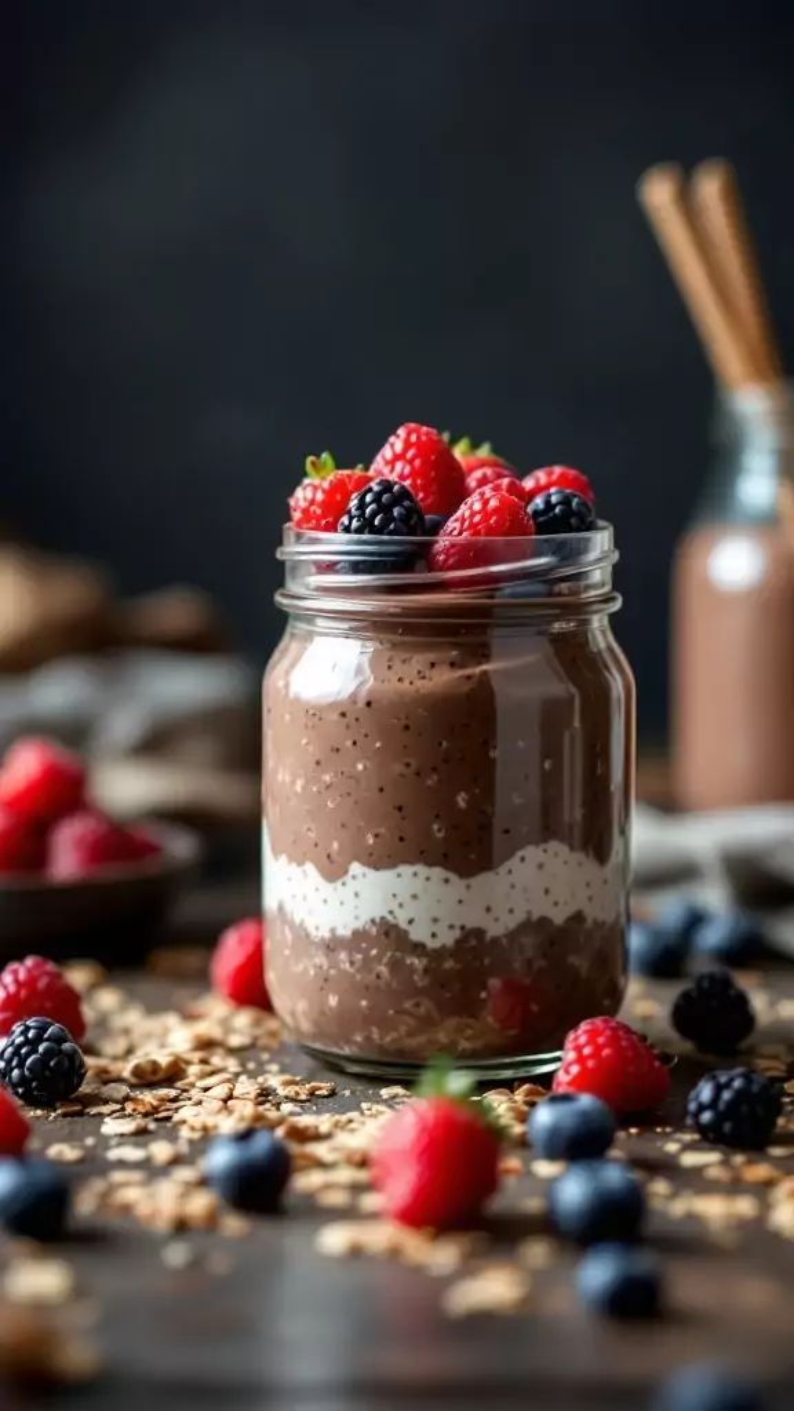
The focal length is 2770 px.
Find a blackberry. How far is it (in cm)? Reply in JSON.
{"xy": [735, 1108], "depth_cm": 53.2}
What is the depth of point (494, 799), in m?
0.554
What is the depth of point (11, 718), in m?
0.998
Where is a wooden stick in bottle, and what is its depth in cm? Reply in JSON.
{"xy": [694, 274], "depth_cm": 76.8}
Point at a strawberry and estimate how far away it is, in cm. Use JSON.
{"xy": [437, 1156], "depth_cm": 48.1}
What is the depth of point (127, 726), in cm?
100.7
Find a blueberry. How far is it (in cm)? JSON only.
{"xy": [597, 1202], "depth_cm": 48.0}
